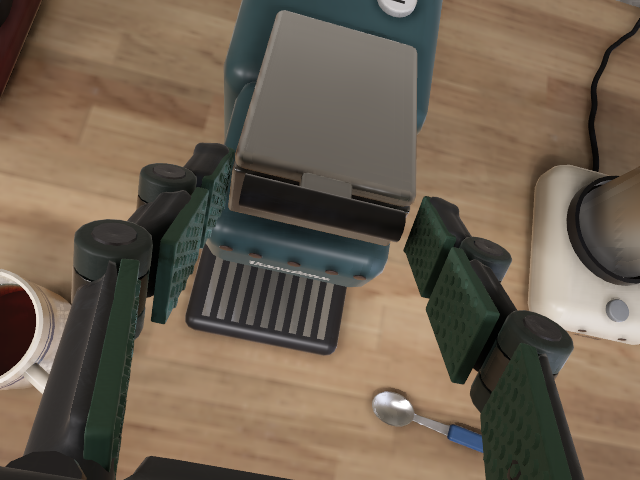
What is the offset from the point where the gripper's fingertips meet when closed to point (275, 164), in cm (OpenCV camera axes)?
(-1.8, -2.3, 1.6)

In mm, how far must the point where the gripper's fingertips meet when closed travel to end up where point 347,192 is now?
22

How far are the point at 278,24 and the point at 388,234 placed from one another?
0.388 feet

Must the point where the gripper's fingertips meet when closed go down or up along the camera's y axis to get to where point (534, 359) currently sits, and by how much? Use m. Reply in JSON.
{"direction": "down", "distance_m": 0.031}

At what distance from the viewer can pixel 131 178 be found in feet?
1.47

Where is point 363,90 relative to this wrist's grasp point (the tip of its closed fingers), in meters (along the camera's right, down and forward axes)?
(0.018, -0.060, 0.049)

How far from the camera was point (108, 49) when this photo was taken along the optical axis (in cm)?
47.4

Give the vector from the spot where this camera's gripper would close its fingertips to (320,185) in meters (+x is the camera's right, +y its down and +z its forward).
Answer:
(-0.001, -0.015, 0.015)

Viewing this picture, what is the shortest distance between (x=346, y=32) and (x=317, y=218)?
0.364ft

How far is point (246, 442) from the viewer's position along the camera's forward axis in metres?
0.41

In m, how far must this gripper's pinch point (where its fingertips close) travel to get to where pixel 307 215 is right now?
0.01

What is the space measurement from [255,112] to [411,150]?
0.07 meters

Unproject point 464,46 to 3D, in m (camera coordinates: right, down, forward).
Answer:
(0.159, -0.213, 0.550)

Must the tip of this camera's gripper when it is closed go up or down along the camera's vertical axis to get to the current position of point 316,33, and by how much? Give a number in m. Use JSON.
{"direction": "up", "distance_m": 0.091}

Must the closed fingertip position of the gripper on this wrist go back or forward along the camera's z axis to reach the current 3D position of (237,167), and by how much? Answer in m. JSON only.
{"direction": "forward", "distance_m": 0.020}

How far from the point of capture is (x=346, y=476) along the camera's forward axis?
0.41m

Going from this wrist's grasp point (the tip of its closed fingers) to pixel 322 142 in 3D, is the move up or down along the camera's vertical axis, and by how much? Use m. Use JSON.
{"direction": "up", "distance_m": 0.033}

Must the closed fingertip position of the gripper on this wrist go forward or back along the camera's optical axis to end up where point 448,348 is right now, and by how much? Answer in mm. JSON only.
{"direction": "back", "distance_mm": 34}

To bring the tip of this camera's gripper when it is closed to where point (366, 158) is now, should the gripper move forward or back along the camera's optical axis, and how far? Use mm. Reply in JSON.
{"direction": "forward", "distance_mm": 27}

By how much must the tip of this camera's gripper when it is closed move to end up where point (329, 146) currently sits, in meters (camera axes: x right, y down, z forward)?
(0.003, -0.031, 0.026)
